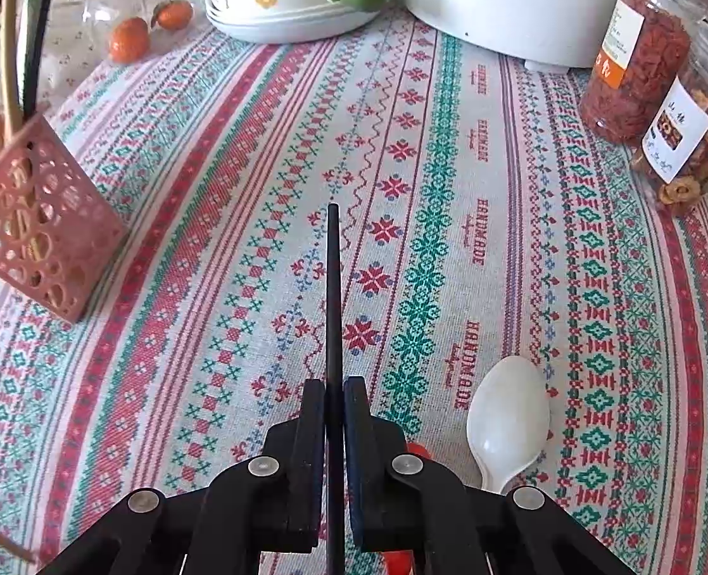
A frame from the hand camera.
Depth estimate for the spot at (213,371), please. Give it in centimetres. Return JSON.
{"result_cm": 16.3}
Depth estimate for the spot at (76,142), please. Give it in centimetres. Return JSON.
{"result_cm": 24.3}
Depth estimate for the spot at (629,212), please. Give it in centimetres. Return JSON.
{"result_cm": 19.4}
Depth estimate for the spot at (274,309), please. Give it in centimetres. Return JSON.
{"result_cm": 17.6}
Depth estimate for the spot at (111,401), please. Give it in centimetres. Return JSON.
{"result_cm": 15.5}
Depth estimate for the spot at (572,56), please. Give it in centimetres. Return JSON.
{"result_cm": 23.3}
